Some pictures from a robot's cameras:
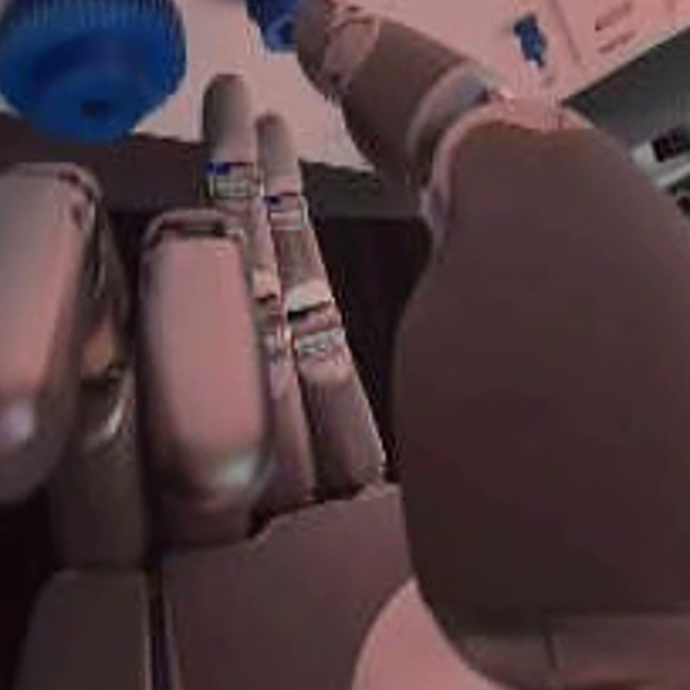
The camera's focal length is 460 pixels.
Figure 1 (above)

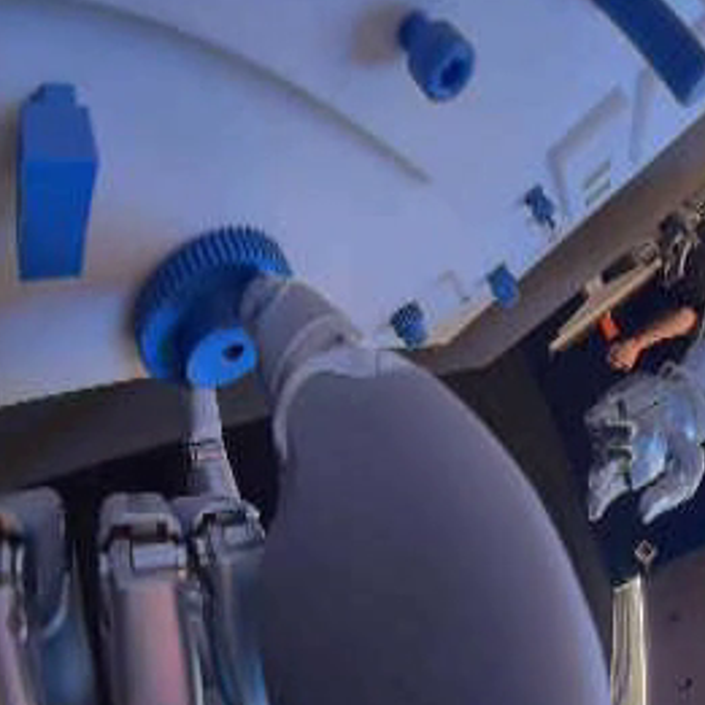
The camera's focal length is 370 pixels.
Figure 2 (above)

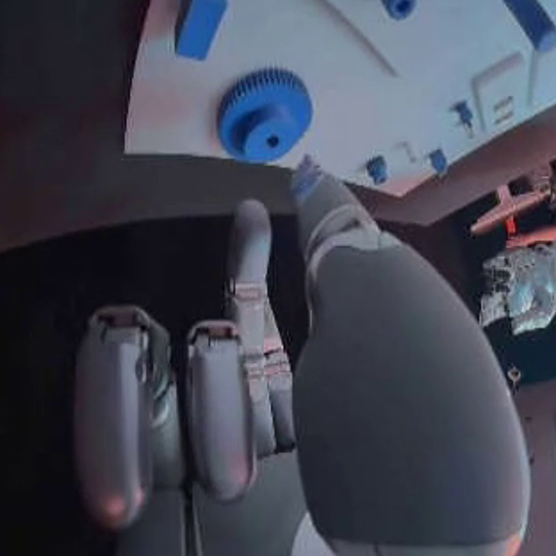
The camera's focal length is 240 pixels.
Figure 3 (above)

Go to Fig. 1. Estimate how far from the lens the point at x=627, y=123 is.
0.438 m
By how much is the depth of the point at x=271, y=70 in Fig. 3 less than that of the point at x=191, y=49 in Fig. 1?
0.025 m
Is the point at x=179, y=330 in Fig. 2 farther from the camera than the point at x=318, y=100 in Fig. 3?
nope
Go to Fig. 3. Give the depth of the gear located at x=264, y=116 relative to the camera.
0.129 m
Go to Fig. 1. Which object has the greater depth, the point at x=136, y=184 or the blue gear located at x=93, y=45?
the point at x=136, y=184
